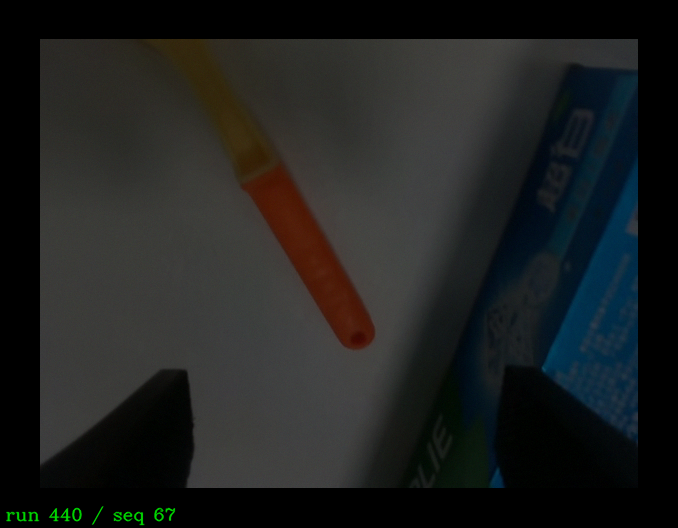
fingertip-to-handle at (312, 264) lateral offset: left: 1.0 cm
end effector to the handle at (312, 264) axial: 7.9 cm
